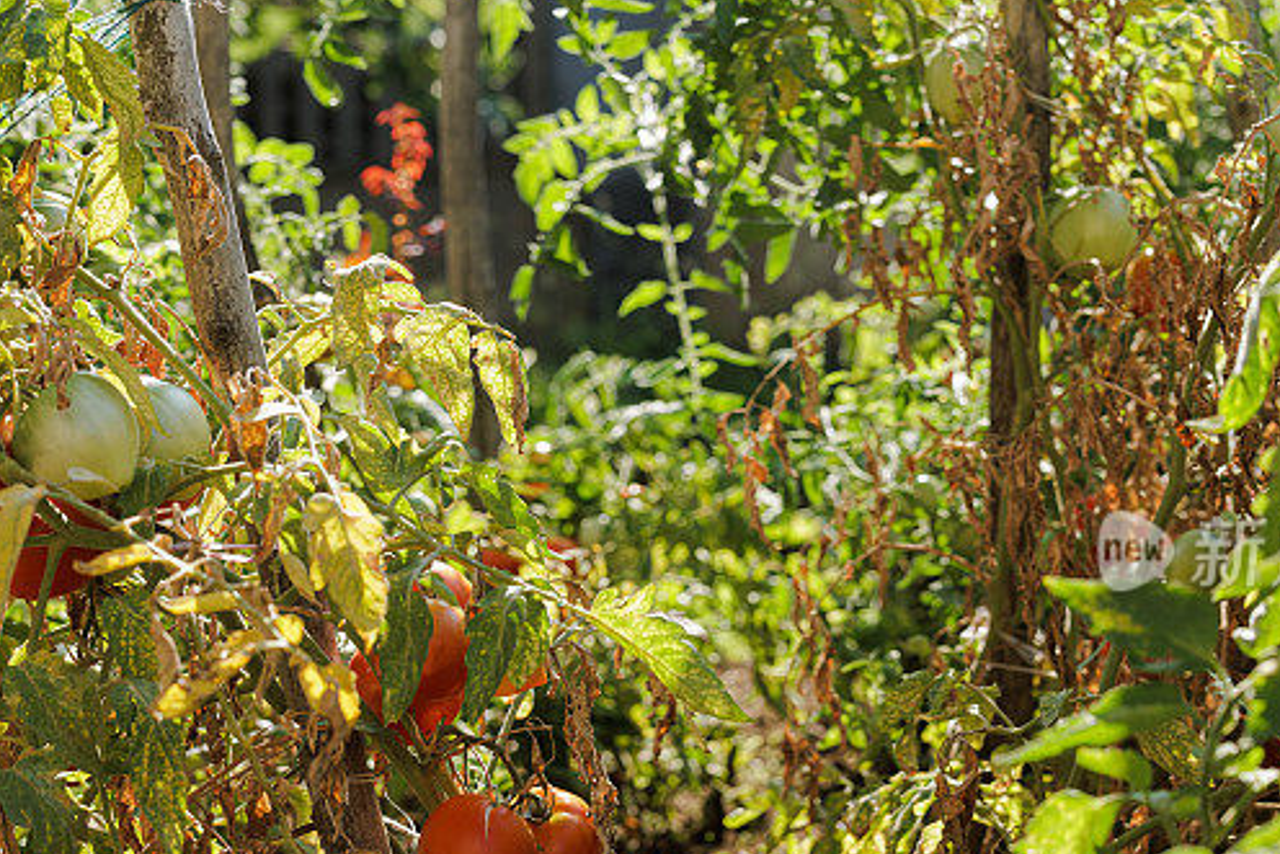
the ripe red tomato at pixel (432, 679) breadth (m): 0.07
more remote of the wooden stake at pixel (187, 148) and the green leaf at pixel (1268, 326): wooden stake
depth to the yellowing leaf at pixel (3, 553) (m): 1.39
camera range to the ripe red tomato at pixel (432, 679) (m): 1.63
